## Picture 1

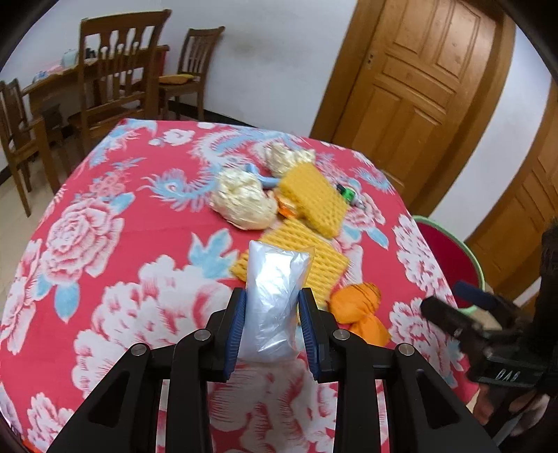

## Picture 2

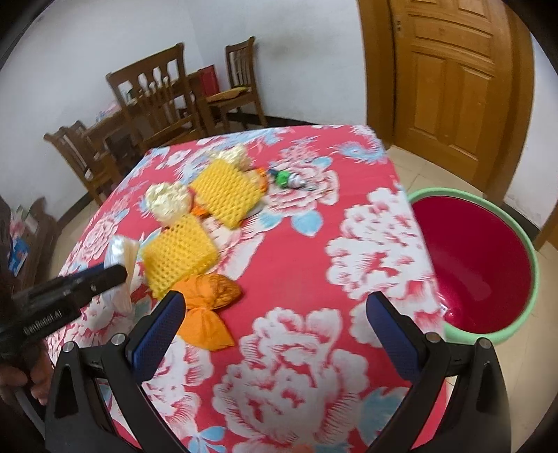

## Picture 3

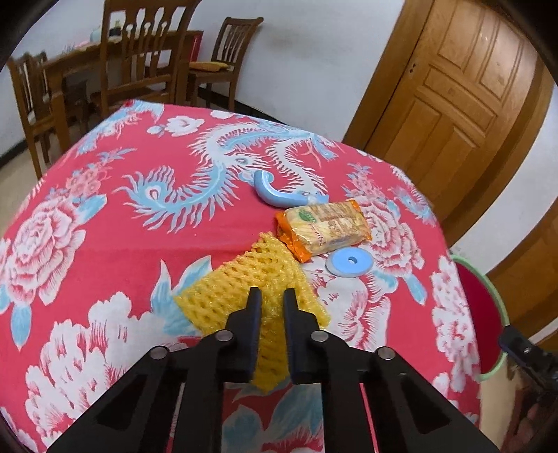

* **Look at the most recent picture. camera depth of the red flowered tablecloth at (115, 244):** 13.2 cm.
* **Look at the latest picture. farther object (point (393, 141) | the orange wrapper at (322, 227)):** Point (393, 141).
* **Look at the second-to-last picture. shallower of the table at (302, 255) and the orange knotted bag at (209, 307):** The orange knotted bag.
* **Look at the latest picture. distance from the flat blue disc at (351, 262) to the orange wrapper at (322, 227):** 4.4 cm.
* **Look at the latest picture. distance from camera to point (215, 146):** 24.4 cm.
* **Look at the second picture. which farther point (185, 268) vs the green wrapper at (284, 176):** The green wrapper at (284, 176).
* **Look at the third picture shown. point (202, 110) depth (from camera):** 31.0 cm.
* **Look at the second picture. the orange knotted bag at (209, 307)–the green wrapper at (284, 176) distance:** 17.5 cm.
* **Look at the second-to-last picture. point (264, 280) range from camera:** 18.7 cm.
